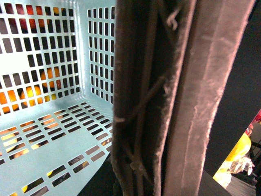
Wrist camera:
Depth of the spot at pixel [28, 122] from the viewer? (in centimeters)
Approx. 30.0cm
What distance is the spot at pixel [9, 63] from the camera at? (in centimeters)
Approx. 25.6cm
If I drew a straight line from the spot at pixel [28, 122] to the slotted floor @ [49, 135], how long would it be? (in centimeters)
Approx. 6.5cm
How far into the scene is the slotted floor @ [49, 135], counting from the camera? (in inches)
Approx. 10.6in
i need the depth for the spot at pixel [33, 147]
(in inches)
Approx. 9.7in
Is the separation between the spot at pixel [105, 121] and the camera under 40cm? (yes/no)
Yes
